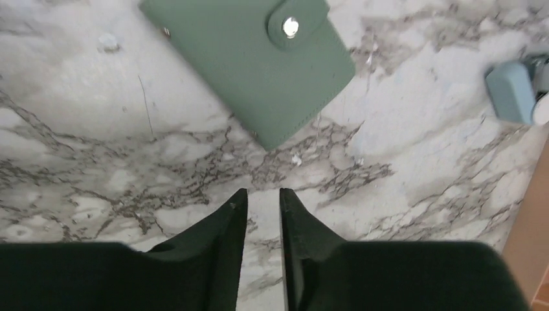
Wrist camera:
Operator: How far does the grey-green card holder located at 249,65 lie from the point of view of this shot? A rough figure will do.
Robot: Its depth is about 16 cm.
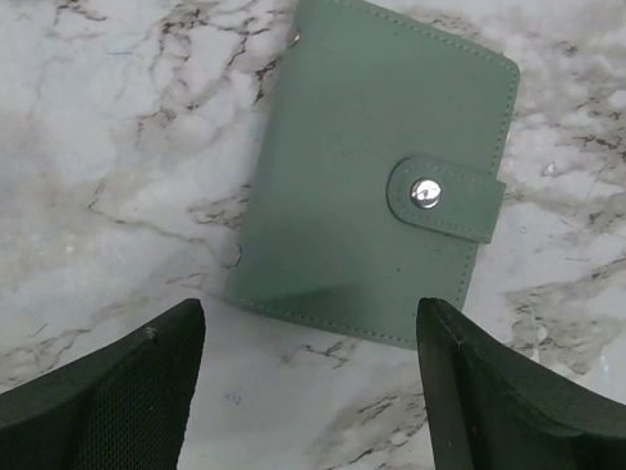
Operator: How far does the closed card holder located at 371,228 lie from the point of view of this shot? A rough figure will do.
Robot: Its depth is about 18 cm.
